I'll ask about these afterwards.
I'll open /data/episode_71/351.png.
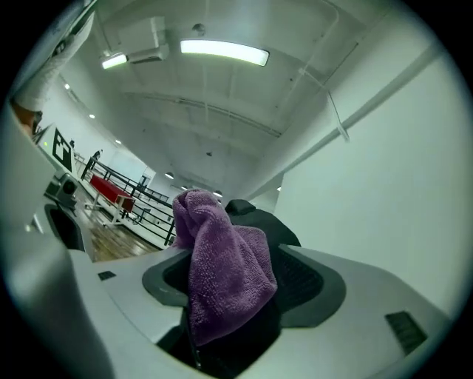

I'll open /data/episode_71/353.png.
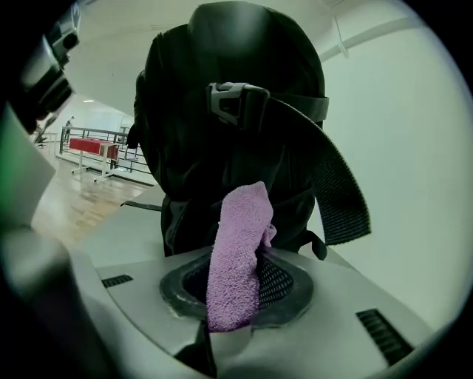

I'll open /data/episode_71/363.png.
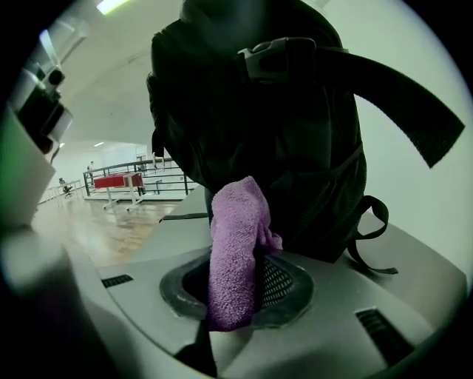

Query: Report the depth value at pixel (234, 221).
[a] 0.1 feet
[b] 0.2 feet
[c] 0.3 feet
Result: [c]
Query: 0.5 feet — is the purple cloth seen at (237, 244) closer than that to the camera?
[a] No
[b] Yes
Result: [b]
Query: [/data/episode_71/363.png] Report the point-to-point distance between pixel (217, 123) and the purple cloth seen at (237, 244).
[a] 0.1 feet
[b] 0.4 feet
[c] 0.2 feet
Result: [b]
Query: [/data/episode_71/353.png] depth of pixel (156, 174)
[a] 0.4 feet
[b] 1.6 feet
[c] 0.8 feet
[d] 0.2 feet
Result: [a]
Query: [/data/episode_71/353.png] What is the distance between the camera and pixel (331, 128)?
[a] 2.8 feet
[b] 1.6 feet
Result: [b]
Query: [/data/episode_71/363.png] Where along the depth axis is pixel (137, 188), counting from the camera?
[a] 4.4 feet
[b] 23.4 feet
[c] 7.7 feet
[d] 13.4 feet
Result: [c]
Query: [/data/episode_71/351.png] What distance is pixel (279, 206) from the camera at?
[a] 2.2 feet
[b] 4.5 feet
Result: [b]
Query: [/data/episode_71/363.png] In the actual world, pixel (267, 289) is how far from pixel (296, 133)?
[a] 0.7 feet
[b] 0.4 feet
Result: [b]
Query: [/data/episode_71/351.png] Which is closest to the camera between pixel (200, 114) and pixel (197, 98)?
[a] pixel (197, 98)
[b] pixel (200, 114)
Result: [a]
